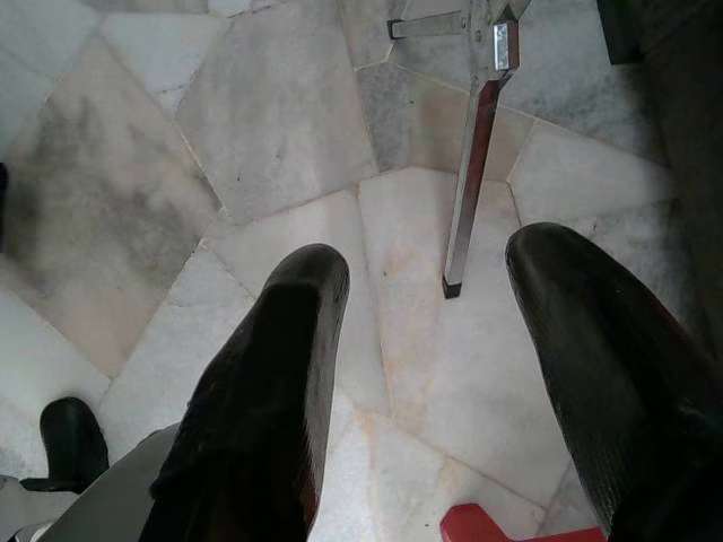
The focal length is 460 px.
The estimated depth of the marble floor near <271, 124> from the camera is 68.7 cm.
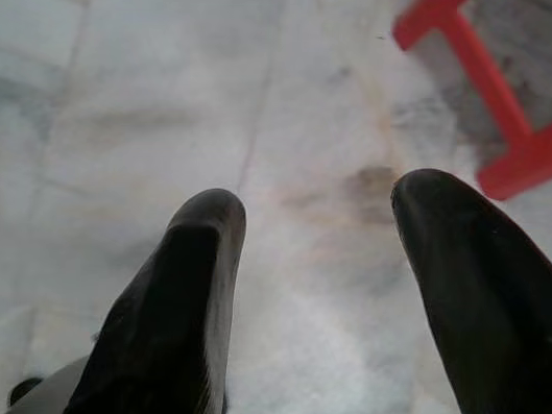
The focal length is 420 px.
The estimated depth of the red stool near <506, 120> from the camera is 60.3 cm.
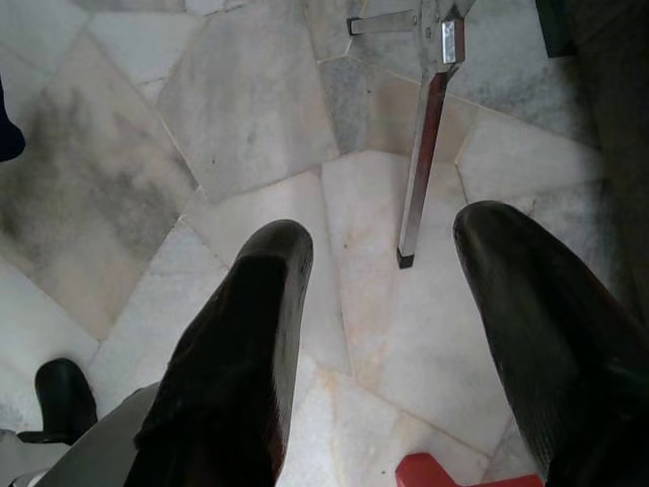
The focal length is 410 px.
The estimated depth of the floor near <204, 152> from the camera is 67.6 cm.
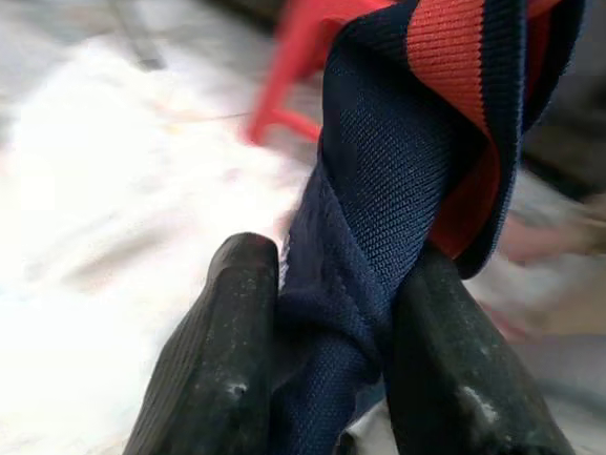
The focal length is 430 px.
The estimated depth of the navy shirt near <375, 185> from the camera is 7.3 cm.
